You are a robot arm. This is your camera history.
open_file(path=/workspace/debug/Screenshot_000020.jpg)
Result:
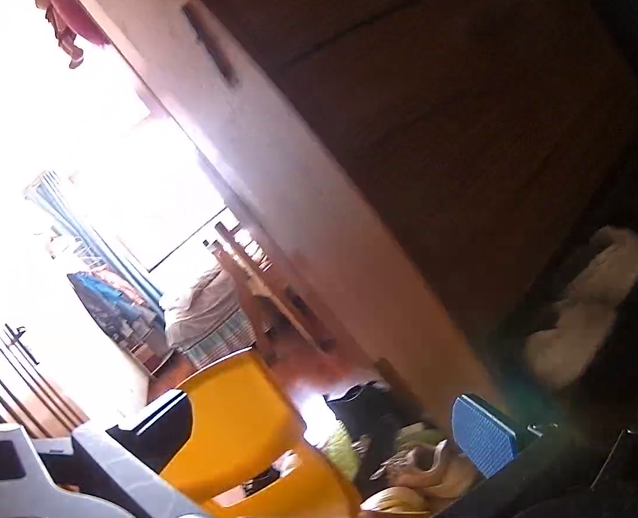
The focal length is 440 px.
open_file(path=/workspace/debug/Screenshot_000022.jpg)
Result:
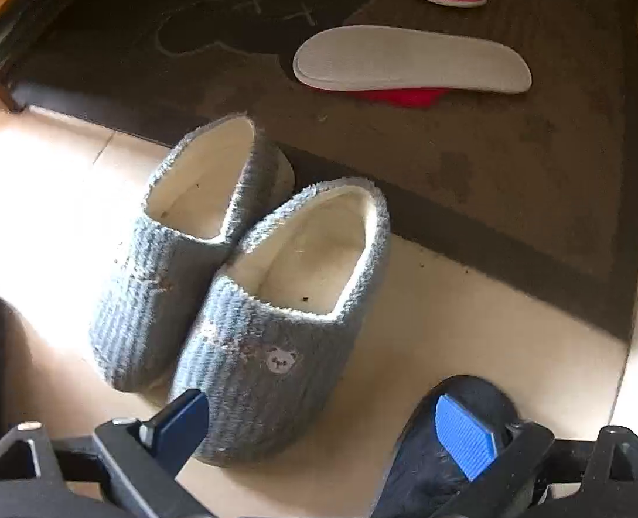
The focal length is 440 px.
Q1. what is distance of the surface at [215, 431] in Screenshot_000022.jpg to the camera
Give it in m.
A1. 0.29

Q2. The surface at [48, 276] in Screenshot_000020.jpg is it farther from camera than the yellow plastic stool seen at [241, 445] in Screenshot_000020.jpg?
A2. Yes.

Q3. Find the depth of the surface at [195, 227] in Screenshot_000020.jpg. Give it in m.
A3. 4.30

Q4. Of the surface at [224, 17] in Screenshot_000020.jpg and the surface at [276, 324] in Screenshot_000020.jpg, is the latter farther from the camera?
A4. Yes.

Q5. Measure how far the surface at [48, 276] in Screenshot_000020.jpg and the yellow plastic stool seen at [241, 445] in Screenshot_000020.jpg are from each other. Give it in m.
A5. 3.73

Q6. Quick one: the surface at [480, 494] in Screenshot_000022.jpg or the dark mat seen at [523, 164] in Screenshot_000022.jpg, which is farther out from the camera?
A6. dark mat seen at [523, 164] in Screenshot_000022.jpg

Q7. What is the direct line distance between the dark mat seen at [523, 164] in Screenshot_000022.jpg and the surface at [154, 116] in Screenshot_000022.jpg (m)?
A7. 0.40

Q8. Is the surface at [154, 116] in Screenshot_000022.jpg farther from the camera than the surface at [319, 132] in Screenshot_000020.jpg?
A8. Yes.

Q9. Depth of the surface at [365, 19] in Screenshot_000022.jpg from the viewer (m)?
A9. 0.49

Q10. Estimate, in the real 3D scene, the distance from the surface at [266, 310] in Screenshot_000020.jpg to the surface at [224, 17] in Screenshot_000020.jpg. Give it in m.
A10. 2.11

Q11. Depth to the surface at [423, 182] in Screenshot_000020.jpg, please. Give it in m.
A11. 0.39

